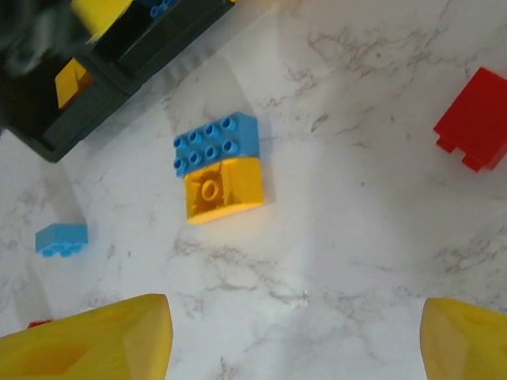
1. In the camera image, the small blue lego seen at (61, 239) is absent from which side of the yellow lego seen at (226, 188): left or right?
right
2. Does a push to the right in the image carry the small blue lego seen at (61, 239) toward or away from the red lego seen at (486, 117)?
toward
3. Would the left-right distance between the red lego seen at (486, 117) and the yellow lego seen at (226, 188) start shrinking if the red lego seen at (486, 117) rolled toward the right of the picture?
no
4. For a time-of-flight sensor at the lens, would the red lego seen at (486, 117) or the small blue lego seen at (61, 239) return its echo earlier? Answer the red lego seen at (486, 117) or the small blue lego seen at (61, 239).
the red lego
